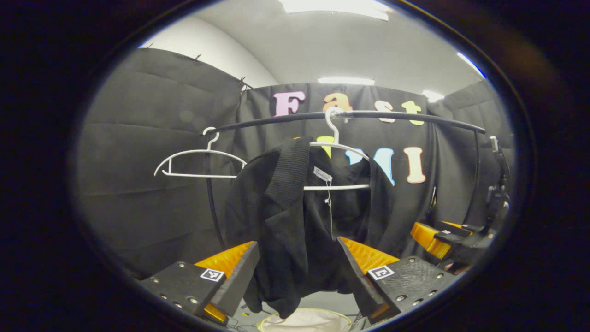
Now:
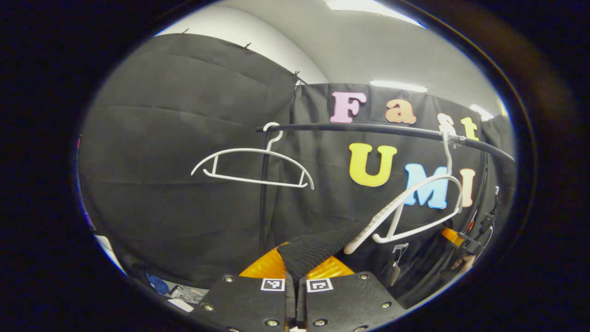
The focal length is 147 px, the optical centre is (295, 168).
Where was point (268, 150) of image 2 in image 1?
[208, 149]
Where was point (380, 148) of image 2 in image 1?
[319, 139]
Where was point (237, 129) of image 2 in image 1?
[188, 137]
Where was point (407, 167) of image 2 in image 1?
[347, 152]
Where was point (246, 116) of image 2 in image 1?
[195, 124]
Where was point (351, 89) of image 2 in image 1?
[291, 89]
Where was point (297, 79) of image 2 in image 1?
[243, 84]
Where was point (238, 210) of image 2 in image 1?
[199, 212]
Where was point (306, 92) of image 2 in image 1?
[250, 96]
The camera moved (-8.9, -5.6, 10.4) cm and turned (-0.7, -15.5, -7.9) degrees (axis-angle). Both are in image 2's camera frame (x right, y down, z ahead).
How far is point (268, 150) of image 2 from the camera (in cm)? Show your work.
Same point in image 1: (208, 149)
Lens distortion: too large to triangulate
Estimated depth ≈ 42.7 cm
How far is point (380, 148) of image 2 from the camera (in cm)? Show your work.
Same point in image 1: (319, 139)
Lens distortion: too large to triangulate
Estimated depth ≈ 87.0 cm
